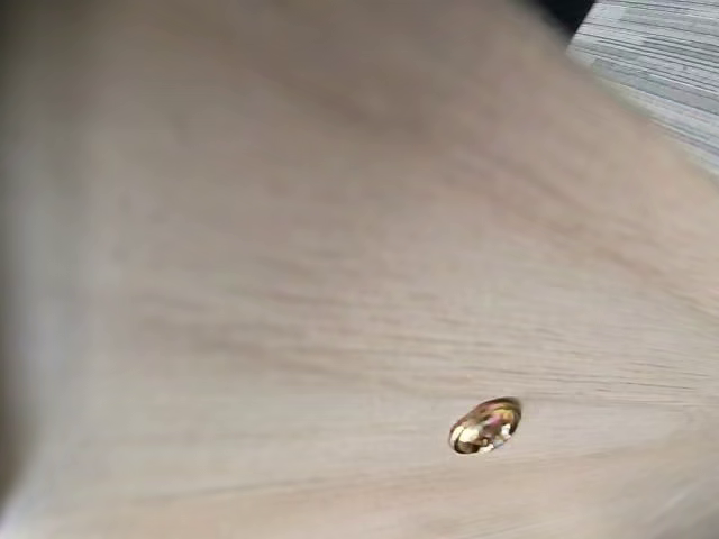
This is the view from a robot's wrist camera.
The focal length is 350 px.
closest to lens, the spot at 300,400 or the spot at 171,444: the spot at 171,444
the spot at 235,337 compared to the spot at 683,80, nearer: the spot at 235,337
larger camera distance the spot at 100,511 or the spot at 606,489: the spot at 606,489
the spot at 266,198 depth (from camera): 2.4 inches
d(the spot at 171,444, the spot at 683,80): 42.9 inches
